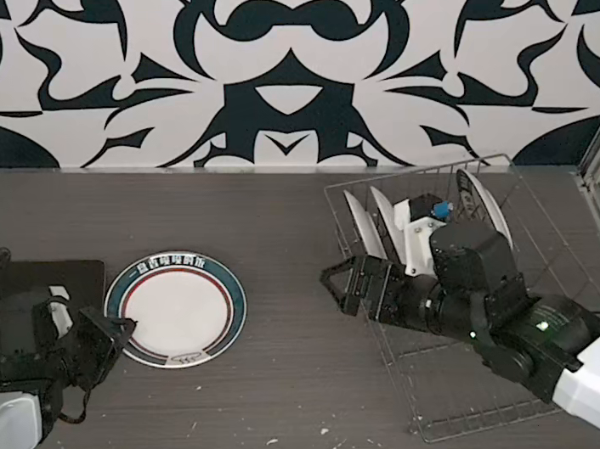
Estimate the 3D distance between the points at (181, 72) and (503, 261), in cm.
72.6
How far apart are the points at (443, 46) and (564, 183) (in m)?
0.383
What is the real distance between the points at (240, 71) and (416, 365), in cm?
57.5
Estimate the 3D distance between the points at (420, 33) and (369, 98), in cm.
14.8
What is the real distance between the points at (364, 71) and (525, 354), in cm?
70.6
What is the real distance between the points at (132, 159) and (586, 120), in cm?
87.3
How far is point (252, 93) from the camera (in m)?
1.161
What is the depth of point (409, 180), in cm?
109.9
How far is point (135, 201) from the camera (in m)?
1.247
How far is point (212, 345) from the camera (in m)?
0.895
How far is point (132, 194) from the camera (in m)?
1.245
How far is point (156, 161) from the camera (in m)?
1.274
